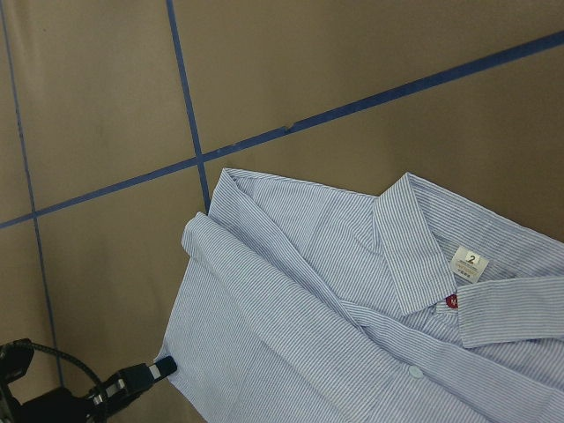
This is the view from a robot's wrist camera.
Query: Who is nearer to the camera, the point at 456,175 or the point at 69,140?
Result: the point at 456,175
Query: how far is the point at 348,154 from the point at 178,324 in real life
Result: approx. 30.3 cm
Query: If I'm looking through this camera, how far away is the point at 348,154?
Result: approx. 39.5 cm
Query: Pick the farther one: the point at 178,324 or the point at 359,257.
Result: the point at 178,324
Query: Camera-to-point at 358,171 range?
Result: approx. 39.1 cm
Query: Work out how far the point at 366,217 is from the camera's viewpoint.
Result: approx. 38.5 cm
